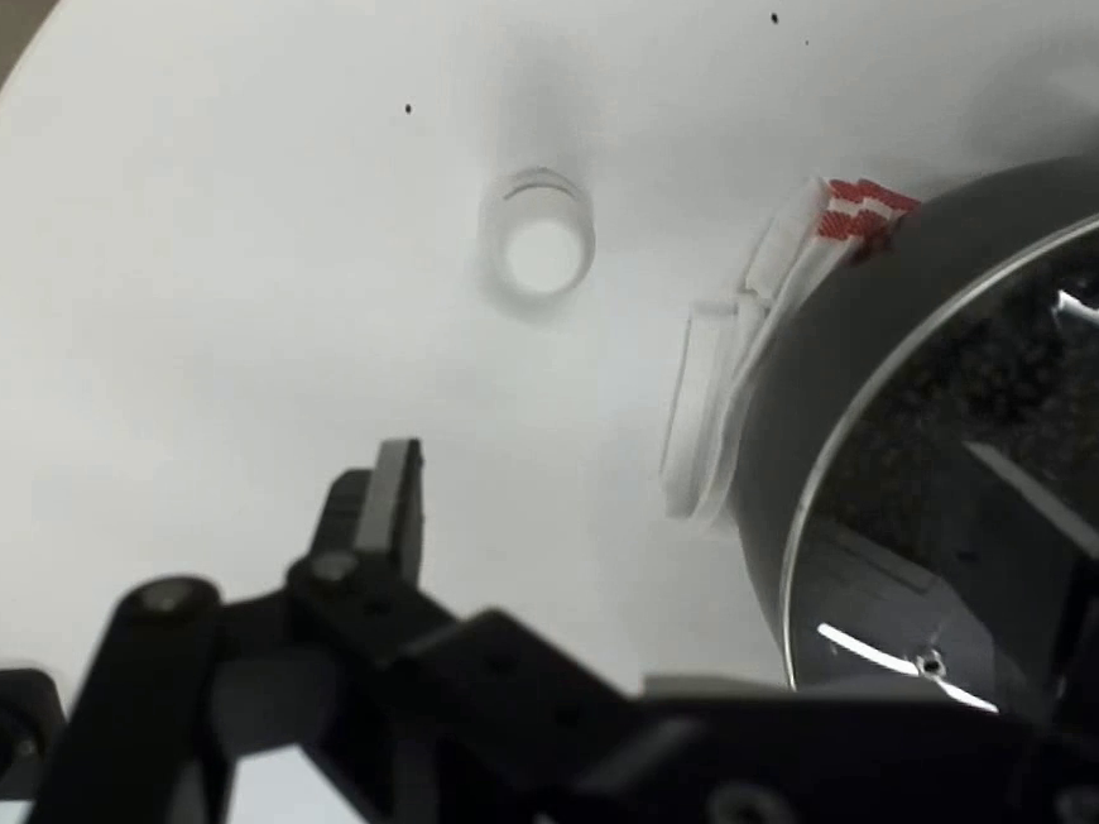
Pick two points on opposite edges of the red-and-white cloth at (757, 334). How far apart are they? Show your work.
True size ≈ 14.6 cm
Edge pixels: (665, 493), (848, 180)
Apparent size = √((848 − 665)² + (493 − 180)²) = 363 px
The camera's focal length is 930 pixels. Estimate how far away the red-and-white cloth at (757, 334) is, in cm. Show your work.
Distance = focal length × true size / apparent size = 930 × 14.6 / 363 = 37.4 cm
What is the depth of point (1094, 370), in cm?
34.8
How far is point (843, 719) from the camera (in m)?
0.095
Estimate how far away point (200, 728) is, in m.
0.091
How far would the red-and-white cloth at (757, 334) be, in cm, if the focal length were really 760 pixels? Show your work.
Distance = focal length × true size / apparent size = 760 × 14.6 / 363 = 30.6 cm
